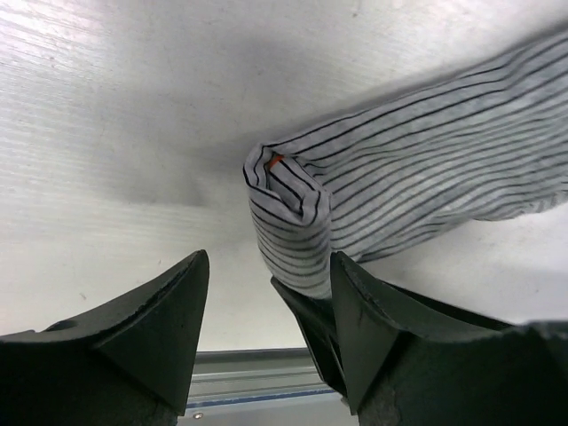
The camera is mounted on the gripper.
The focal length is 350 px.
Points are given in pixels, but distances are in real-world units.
> Distance of the spot at pixel column 117, row 84 relative to the spot at pixel column 98, row 63?
0.9 centimeters.
> Estimate, in the real 3D scene, the distance from the spot at pixel column 194, row 380 to the spot at pixel column 235, row 151.
23.2 centimeters.
> distance from camera to the spot at pixel column 508, row 129?
17.2 centimeters.
> What depth would a depth sensor at the camera report for the spot at pixel column 194, row 380?
30.1 centimeters.
